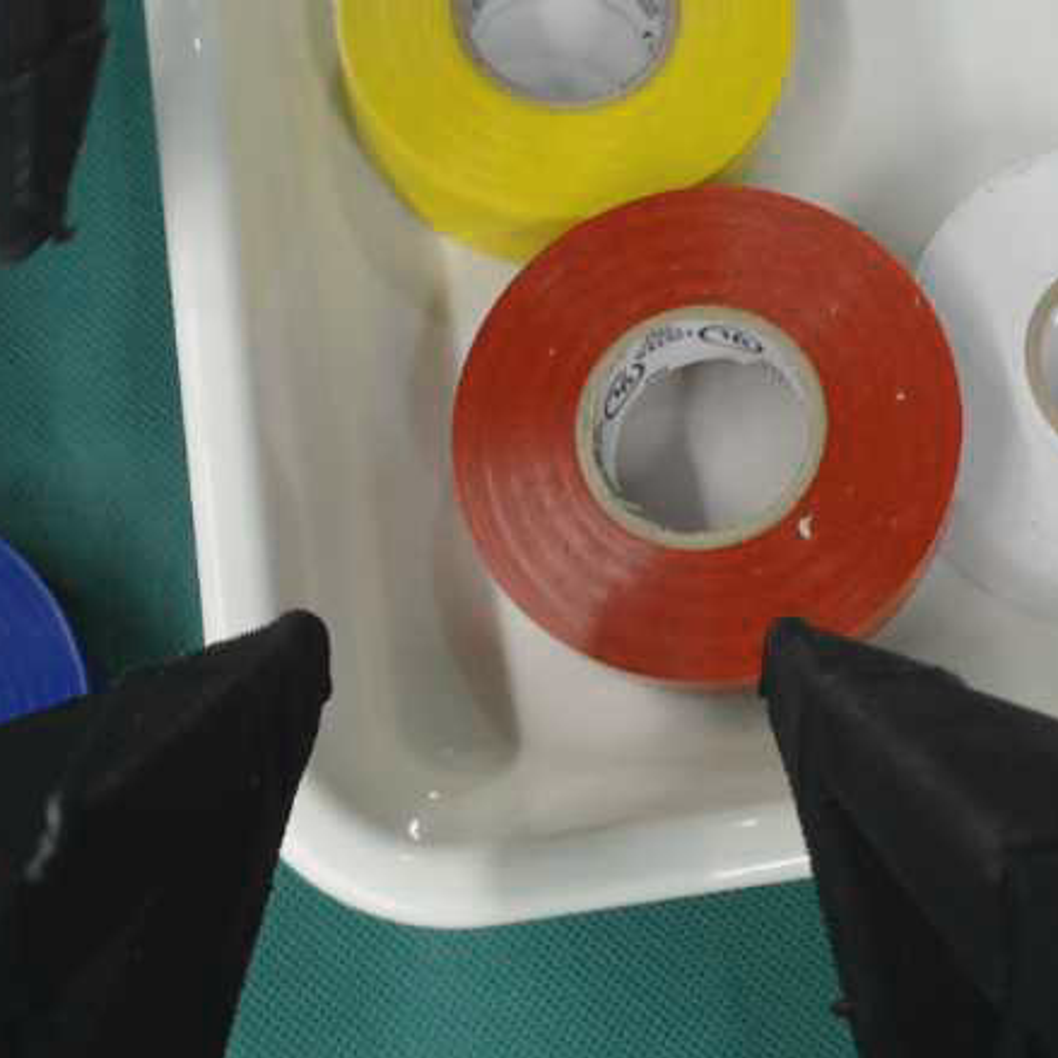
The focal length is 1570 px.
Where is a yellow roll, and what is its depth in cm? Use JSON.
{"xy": [500, 167], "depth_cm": 24.5}
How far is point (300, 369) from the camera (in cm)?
23.3
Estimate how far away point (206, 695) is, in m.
0.121
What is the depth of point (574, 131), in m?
0.247
